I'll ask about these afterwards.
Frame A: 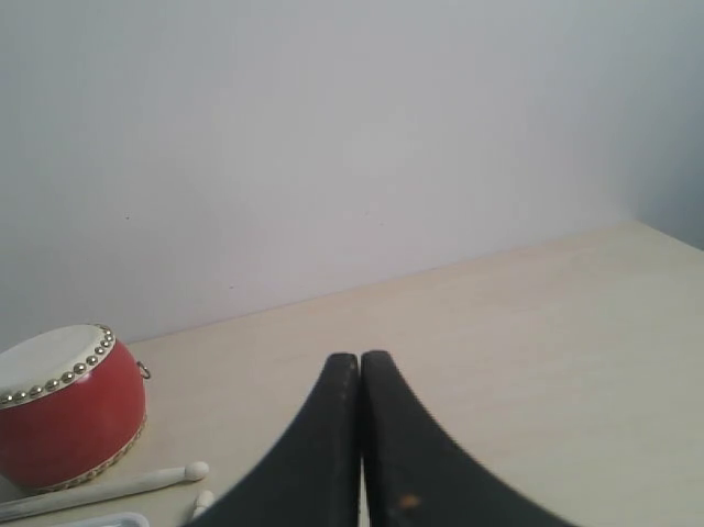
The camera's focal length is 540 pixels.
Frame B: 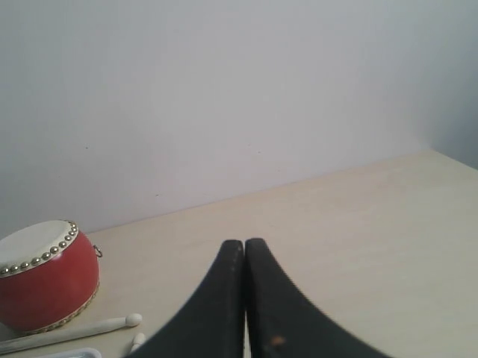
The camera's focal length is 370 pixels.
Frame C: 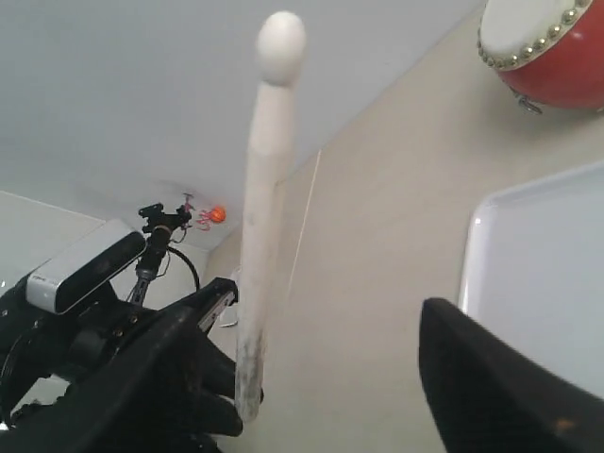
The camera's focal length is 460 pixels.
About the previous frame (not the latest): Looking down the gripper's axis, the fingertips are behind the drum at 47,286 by 26.9 centimetres.
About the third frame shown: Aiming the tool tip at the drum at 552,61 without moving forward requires 18.1 centimetres to the right and 5.5 centimetres up.
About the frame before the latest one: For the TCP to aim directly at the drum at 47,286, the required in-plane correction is 22.7 centimetres to the left and 22.0 centimetres down.
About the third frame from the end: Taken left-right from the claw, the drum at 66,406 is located 22.9 centimetres to the left.
